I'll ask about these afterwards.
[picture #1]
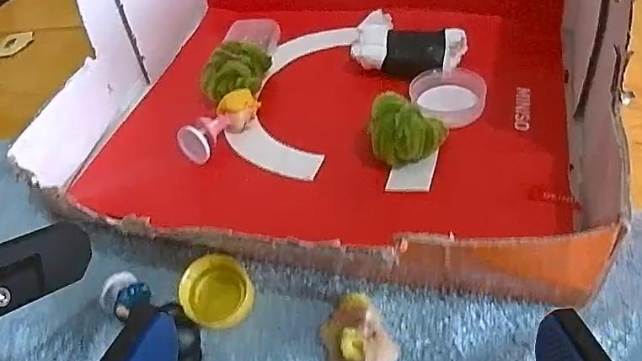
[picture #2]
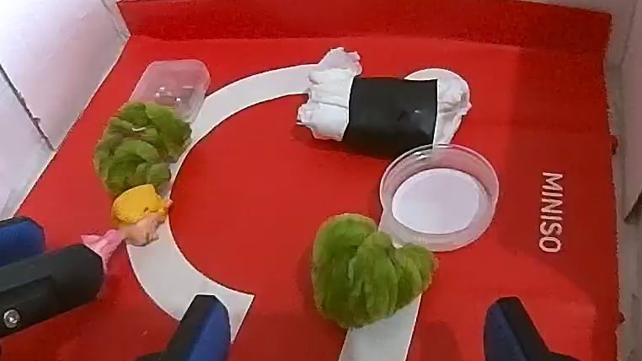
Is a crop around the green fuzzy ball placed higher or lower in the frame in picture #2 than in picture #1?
lower
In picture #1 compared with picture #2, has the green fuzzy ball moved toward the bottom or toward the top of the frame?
toward the top
